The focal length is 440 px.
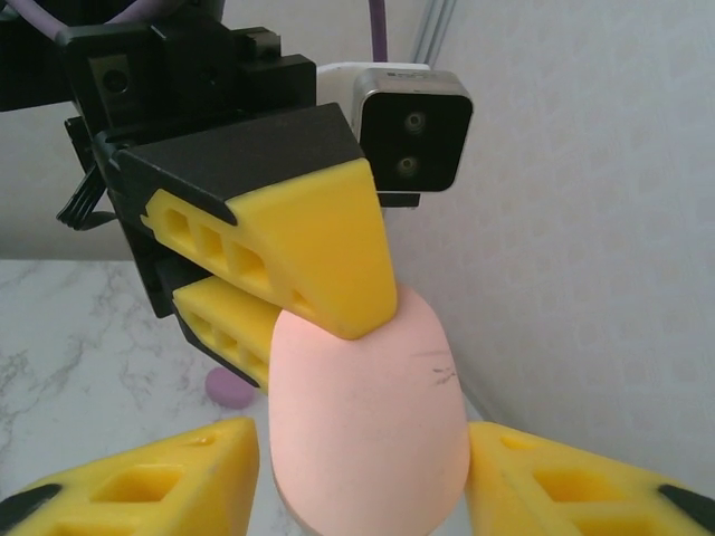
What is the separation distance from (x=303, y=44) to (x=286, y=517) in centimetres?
65.5

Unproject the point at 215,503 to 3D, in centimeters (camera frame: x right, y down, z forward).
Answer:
(-2.3, 3.7, 6.8)

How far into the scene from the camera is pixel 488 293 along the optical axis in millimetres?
653

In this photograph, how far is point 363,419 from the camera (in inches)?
3.22

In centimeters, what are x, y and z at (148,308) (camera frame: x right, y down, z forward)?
(-30.3, 5.9, 62.4)

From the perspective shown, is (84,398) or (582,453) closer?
(582,453)

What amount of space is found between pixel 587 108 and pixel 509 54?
0.528ft

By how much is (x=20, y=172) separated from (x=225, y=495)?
0.75m

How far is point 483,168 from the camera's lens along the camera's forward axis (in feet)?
2.15

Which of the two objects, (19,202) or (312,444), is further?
(19,202)

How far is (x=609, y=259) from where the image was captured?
0.48 meters

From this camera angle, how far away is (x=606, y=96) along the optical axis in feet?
1.59

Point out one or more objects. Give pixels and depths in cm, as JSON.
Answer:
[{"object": "purple bud", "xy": [229, 386], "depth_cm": 51.4}]

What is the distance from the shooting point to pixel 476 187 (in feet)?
2.20

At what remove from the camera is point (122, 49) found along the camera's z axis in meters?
0.11

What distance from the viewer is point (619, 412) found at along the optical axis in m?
0.48

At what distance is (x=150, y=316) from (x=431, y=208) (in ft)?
1.59

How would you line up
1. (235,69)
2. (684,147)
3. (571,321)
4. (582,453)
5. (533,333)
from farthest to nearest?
(533,333) → (571,321) → (684,147) → (235,69) → (582,453)
